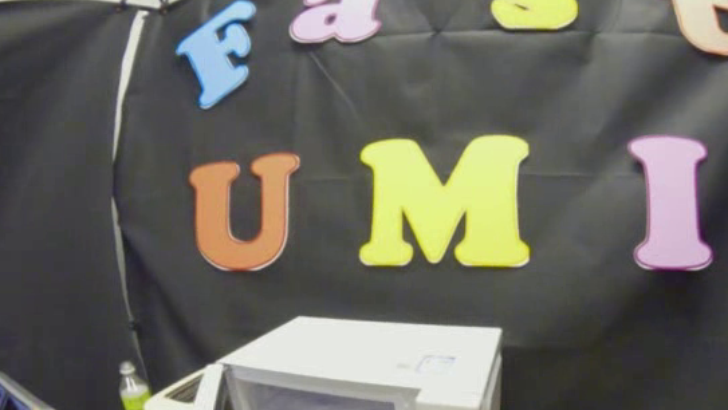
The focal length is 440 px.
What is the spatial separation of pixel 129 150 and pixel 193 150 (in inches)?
9.26

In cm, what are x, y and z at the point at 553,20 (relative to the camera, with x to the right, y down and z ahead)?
(38.2, -50.1, 82.0)

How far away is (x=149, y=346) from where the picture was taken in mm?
1112

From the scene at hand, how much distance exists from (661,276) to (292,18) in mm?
1075

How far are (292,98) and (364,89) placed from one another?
16.2 cm

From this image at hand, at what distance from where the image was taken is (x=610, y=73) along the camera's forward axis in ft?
2.502

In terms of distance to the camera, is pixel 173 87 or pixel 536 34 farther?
pixel 173 87

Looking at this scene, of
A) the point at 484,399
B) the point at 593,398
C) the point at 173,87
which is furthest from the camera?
the point at 173,87

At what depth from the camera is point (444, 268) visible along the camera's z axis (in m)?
0.864

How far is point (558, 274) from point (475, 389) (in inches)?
15.84

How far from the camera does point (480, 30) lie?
2.882 feet

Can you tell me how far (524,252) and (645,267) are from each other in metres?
0.249

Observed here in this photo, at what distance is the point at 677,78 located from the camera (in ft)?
2.299

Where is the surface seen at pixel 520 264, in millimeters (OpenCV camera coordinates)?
(311, 127, 804)

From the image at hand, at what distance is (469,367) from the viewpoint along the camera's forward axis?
53.9cm

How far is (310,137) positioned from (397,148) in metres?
0.197

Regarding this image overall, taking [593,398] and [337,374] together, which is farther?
[593,398]

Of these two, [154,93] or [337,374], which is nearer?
[337,374]

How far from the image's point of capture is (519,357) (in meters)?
0.776

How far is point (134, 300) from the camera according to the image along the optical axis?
44.21 inches

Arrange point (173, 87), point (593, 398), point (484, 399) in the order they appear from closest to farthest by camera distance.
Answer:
point (484, 399)
point (593, 398)
point (173, 87)

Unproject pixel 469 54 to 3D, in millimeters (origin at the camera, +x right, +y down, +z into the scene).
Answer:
(211, -392, 883)

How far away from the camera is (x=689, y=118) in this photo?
0.682 metres
